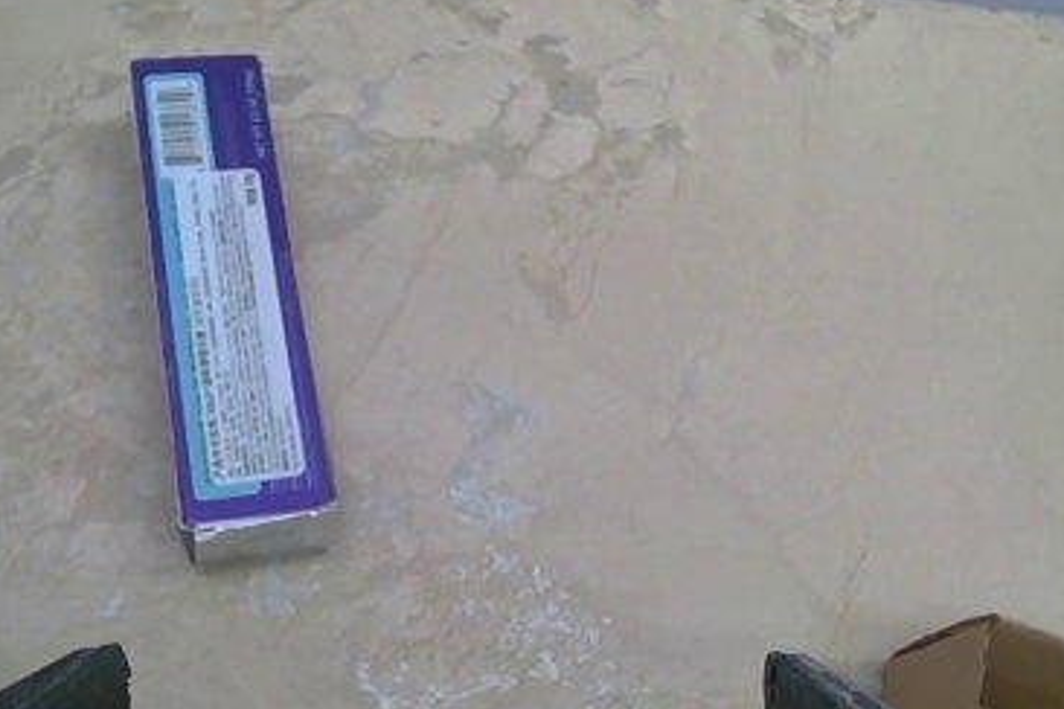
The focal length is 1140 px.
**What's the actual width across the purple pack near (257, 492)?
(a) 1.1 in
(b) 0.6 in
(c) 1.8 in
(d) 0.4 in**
c

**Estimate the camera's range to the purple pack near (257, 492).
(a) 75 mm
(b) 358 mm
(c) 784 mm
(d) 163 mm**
b

